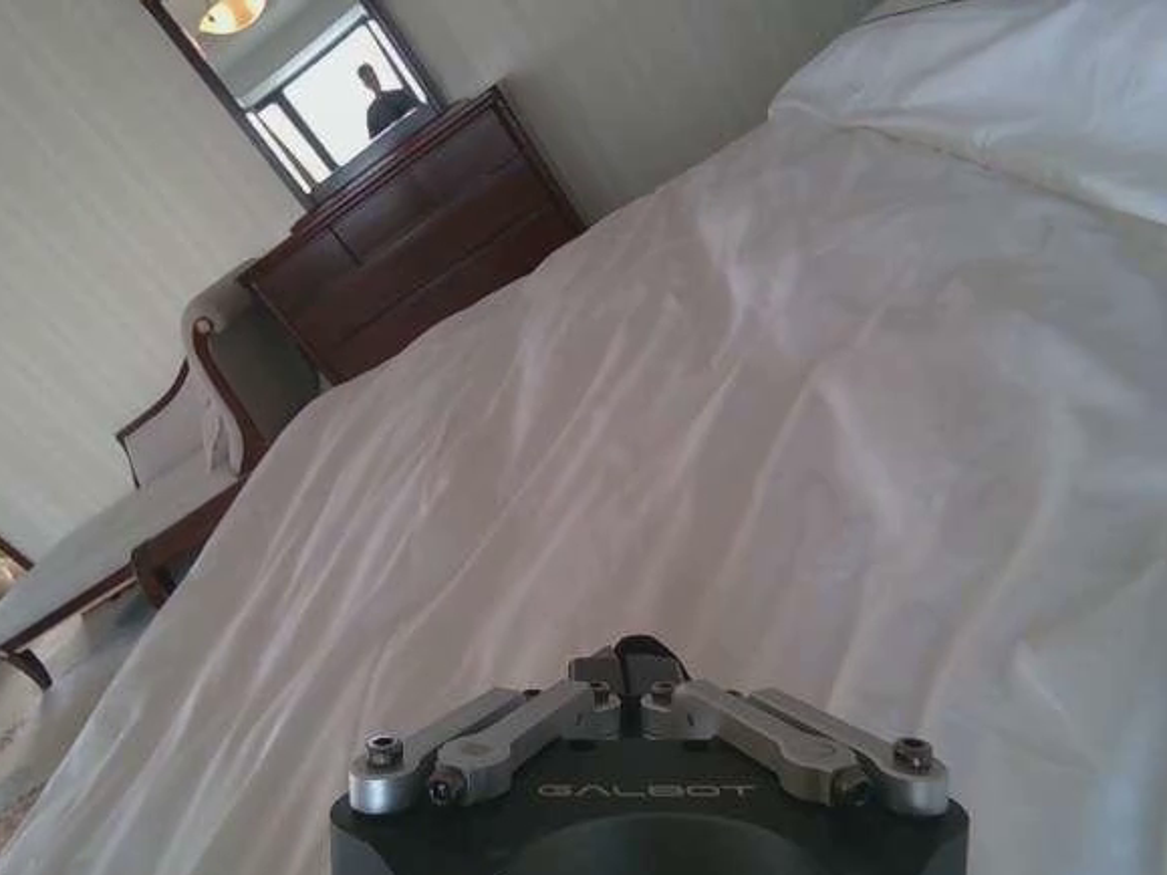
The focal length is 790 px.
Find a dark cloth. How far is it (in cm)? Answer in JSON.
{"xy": [392, 105], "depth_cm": 299.3}
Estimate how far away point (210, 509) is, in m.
1.666
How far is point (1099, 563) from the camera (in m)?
0.346
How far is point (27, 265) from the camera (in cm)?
323.6
